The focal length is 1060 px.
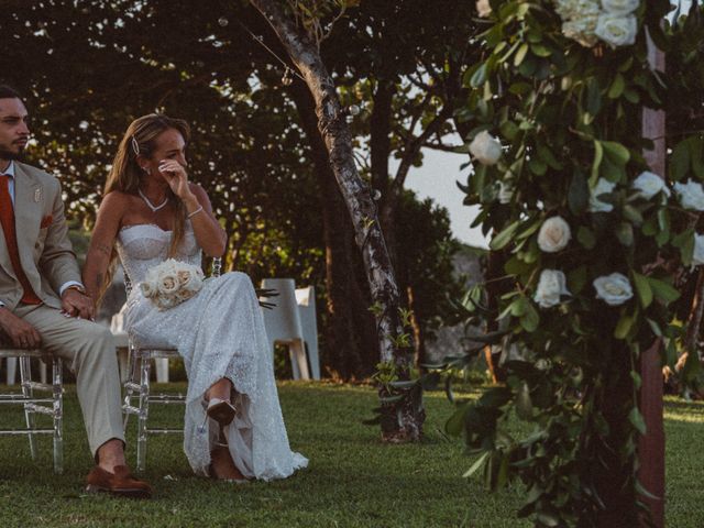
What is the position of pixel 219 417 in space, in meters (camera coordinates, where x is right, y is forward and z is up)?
(-0.54, 4.32, -0.62)

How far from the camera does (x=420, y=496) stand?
4.13 m

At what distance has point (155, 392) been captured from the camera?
9609 millimetres

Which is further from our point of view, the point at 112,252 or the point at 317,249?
the point at 317,249

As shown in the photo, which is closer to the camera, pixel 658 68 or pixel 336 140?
pixel 658 68

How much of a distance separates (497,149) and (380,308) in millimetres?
3660

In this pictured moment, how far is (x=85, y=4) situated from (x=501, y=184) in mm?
8241

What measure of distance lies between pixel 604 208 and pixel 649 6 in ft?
1.57

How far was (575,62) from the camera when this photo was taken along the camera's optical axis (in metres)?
2.35

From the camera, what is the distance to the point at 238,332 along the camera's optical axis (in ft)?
15.1

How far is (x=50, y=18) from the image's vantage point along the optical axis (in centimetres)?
975

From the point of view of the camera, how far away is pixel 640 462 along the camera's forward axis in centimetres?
252

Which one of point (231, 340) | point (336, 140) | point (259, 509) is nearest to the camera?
point (259, 509)

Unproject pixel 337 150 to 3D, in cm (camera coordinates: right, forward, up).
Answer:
(-8, 607, 65)

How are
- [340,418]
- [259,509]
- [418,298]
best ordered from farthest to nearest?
[418,298]
[340,418]
[259,509]

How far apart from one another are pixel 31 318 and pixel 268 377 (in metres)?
1.05

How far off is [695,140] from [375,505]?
200 centimetres

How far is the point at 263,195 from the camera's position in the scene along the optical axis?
14000mm

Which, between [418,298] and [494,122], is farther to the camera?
[418,298]

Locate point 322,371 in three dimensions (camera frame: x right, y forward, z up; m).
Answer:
(-0.39, 14.30, -1.44)

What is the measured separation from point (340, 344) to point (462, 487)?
709cm

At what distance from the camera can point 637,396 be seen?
2412 mm

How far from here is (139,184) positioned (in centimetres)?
517
